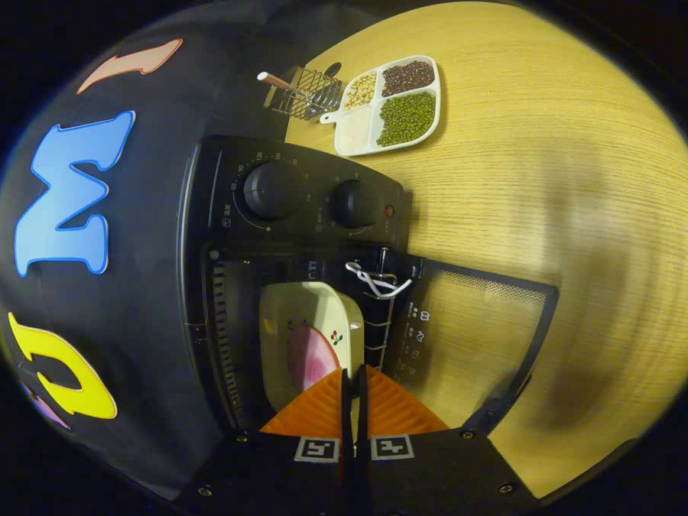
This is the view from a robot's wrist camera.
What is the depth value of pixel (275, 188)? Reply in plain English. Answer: Looks like 11.7 cm.
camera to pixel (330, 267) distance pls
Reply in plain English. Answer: Roughly 16.5 cm.
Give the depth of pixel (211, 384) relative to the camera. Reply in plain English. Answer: About 11.4 cm.
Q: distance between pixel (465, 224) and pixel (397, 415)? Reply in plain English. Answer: approx 16.0 cm
